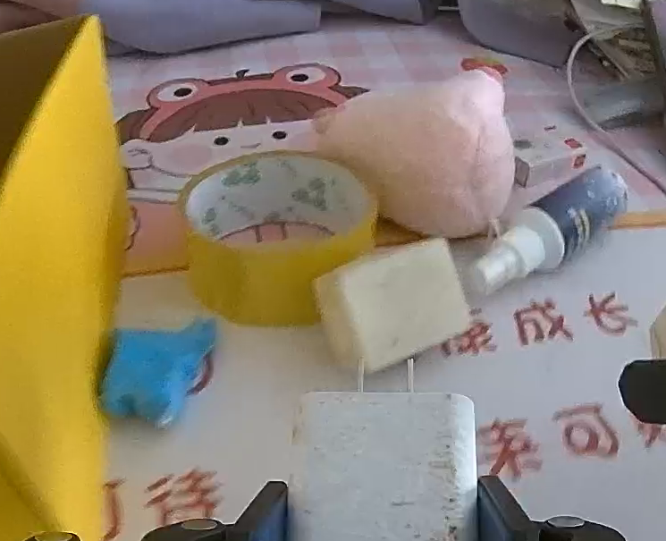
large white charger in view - true
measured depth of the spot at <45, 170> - 20.5cm
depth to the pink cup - not visible
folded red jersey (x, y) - folded red jersey not found
